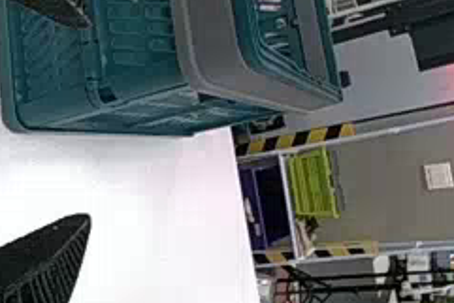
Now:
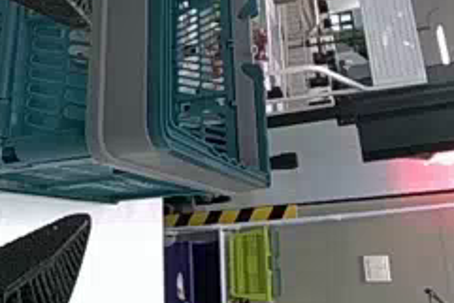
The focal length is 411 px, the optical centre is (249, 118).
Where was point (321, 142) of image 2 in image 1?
[372, 56]
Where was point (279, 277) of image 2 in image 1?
[342, 193]
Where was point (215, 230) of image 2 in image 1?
[274, 156]
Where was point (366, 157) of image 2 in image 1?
[421, 65]
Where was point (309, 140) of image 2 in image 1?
[360, 55]
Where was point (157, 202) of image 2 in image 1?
[226, 131]
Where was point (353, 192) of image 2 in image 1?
[409, 104]
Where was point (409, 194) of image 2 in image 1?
out of view
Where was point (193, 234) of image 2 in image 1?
[253, 161]
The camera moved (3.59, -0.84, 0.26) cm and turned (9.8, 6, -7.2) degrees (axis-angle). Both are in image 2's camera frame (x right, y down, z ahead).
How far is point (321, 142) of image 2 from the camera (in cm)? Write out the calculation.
Same point in image 1: (372, 56)
Lens distortion: small
With the camera's turn undone = (372, 56) rotated by (-9.8, -6, 7.2) degrees = (328, 140)
Parallax in x = 328 - 321 = 7 px, too small to triangulate
Depth by eye: about 231.7 cm
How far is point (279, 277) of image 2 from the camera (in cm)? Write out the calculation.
Same point in image 1: (342, 193)
Lens distortion: small
With the camera's turn undone = (342, 193) rotated by (-9.8, -6, 7.2) degrees = (286, 276)
Parallax in x = 286 - 279 = 7 px, too small to triangulate
Depth by eye: about 213.2 cm
